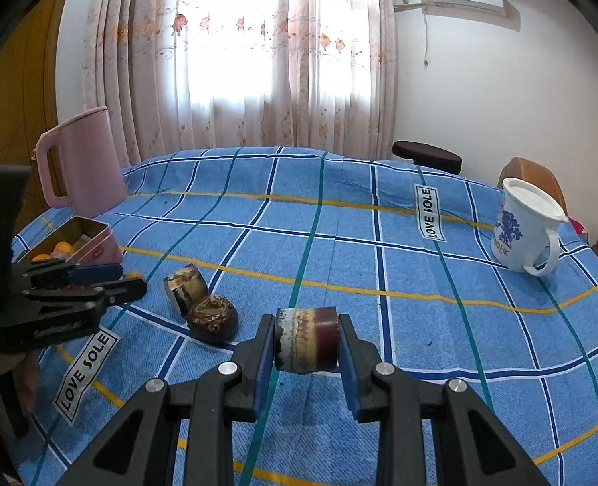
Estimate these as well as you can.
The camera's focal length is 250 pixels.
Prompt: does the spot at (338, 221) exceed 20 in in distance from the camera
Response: No

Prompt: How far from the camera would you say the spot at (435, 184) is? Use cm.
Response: I'd estimate 31.7 cm.

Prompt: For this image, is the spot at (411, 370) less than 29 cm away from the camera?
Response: Yes

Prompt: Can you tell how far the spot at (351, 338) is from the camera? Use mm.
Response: 96 mm.

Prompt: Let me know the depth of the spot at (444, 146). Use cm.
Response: Roughly 193.2 cm.

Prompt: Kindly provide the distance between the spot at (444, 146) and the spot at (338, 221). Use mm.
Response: Roughly 2288 mm in a straight line.

